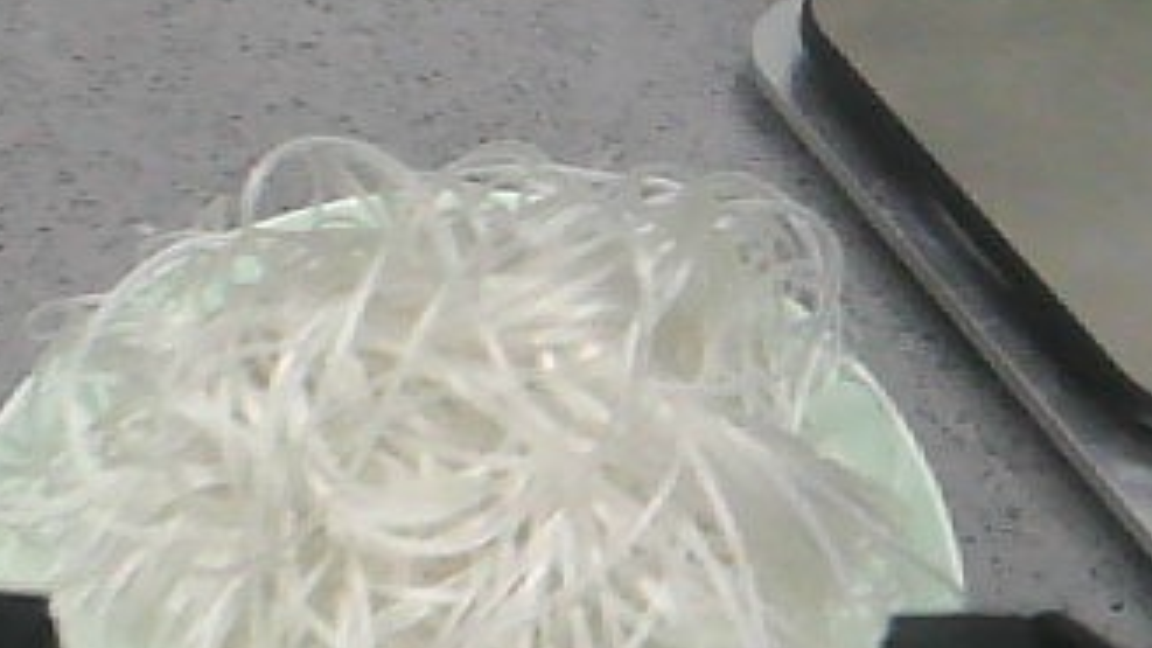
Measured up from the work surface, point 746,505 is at six centimetres.
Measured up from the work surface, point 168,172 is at zero centimetres.
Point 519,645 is six centimetres above the work surface.
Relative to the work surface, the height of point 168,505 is six centimetres.
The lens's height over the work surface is twenty-eight centimetres.
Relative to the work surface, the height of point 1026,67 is four centimetres.
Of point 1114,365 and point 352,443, point 352,443 is higher.
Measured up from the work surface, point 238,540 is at seven centimetres.
